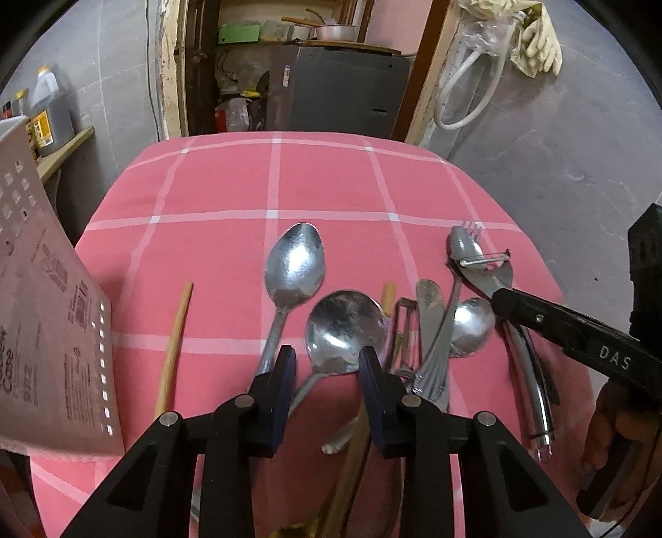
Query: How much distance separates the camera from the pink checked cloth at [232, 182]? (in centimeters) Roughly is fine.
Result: Around 20 cm
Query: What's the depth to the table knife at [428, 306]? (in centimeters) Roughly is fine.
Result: Around 16 cm
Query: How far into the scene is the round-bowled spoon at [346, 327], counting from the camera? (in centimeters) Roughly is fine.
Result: Around 13 cm
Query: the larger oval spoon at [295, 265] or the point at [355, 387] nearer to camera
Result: The point at [355, 387]
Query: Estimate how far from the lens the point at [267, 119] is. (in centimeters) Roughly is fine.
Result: Around 117 cm
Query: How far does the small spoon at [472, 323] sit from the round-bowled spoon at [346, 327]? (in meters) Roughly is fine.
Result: Around 0.08 m
